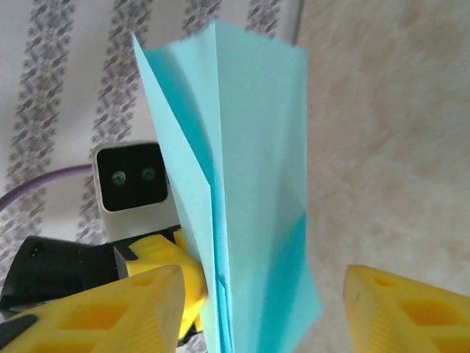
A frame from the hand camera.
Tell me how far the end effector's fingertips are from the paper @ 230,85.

7 cm

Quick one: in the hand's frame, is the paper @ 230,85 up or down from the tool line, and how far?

up by 5 cm

